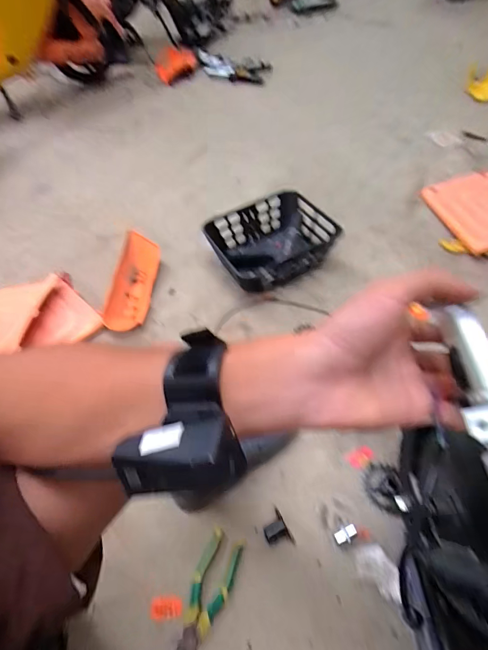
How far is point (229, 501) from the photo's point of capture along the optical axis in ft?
2.136

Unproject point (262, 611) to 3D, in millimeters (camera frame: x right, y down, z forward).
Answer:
(29, 452, 552)

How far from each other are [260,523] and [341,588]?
15.6 centimetres

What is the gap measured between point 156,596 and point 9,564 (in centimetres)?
39.9

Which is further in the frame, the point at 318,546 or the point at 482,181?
the point at 482,181

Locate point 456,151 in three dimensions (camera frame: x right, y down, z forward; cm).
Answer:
(77.7, -63.5, 128.2)

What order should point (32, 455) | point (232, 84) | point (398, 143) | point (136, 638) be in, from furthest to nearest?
point (232, 84), point (398, 143), point (136, 638), point (32, 455)

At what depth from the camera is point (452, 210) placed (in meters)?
1.067

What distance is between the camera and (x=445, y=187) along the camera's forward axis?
3.596 feet

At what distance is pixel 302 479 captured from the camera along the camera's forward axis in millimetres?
666

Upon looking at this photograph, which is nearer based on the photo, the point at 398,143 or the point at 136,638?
the point at 136,638

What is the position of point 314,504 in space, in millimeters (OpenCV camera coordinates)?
(129, 326, 635)

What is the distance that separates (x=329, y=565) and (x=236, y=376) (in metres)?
0.538

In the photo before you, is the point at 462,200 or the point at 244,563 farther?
the point at 462,200

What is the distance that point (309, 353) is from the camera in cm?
20.0

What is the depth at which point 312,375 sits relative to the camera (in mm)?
196

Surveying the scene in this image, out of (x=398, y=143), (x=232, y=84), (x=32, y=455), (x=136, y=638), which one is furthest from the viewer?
(x=232, y=84)

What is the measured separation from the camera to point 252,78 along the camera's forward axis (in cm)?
192.2

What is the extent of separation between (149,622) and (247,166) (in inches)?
56.10

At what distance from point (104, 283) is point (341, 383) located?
3.127ft

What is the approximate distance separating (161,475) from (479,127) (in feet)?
6.238

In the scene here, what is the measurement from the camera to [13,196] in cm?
139.9

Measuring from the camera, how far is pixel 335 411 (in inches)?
7.78
